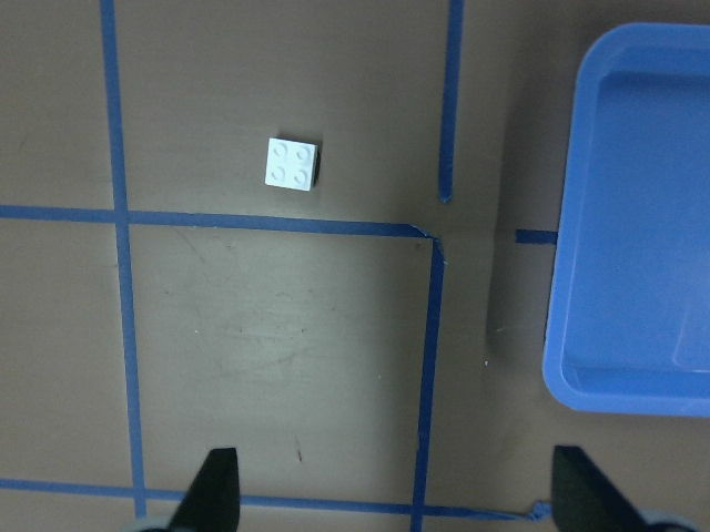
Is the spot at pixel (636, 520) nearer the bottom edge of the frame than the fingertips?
Yes.

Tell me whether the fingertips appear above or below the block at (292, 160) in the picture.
Below.

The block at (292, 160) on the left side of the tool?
Yes.

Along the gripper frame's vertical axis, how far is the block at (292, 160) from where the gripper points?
Up by 11.0 cm.

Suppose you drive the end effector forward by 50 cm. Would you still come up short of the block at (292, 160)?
No.

